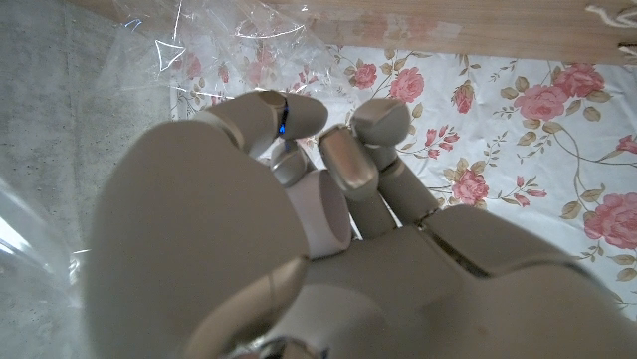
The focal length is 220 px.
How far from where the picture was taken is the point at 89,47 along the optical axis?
0.600 meters

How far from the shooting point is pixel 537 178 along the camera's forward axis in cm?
36.5

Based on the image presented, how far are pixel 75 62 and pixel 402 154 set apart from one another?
85.4cm

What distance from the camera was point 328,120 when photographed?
0.510 m

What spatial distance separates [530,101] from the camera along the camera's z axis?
35.5 centimetres

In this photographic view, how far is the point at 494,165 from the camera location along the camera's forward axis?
0.387 metres

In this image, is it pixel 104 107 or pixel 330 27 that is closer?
pixel 330 27

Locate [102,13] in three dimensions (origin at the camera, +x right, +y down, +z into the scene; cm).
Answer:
(-55.9, -41.6, 58.6)

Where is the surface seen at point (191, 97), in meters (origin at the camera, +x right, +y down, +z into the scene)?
(-0.364, -0.241, 0.663)

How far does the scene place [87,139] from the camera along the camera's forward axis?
64.0 cm

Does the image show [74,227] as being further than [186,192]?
Yes

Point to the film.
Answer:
(208, 40)

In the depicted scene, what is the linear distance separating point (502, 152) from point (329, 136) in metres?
0.430

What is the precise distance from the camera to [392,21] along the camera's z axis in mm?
325

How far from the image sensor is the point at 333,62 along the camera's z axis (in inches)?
19.10

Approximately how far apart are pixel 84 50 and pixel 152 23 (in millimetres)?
199

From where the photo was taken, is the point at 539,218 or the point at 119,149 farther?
the point at 119,149

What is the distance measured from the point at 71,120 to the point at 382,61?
2.678 feet
